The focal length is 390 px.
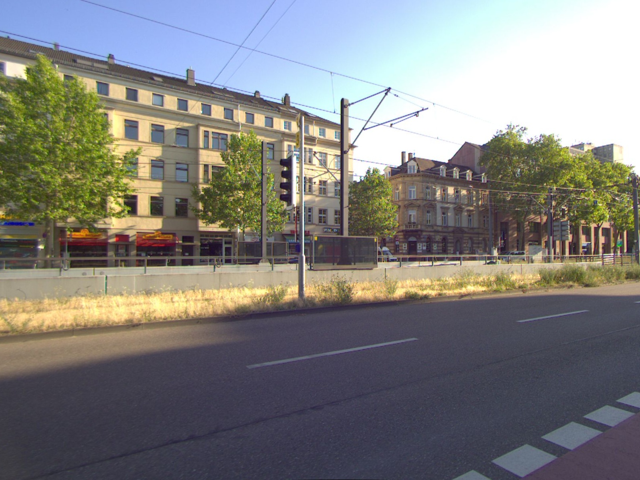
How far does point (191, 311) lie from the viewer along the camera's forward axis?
789 centimetres

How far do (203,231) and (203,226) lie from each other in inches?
46.4

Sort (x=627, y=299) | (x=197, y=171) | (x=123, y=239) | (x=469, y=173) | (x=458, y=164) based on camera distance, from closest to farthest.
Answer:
1. (x=627, y=299)
2. (x=123, y=239)
3. (x=197, y=171)
4. (x=469, y=173)
5. (x=458, y=164)

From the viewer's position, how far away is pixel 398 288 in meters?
13.1

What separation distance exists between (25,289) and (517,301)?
12728 mm

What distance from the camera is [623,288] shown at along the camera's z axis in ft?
45.9

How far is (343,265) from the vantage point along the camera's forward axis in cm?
1521

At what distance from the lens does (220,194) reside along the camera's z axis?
32740 millimetres

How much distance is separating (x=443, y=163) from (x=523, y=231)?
24.1m

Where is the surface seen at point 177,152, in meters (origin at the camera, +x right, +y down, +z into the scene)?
(-14.07, -8.34, 40.19)

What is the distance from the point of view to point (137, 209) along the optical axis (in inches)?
1507

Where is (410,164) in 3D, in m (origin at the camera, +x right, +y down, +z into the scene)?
(14.16, -11.41, 61.07)

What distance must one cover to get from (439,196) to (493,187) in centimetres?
829

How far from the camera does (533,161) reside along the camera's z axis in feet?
180

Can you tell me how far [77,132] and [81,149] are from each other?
1.25 m

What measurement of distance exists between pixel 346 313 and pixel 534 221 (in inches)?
3168

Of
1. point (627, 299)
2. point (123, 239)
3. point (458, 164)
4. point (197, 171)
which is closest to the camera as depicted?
point (627, 299)

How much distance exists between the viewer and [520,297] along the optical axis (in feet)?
37.7

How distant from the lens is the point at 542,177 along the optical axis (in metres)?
53.4

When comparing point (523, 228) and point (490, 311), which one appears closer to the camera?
point (490, 311)

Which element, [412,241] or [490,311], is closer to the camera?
[490,311]

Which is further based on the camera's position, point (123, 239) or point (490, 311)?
point (123, 239)

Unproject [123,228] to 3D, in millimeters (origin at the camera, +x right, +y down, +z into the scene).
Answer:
(-18085, -1044, 37684)
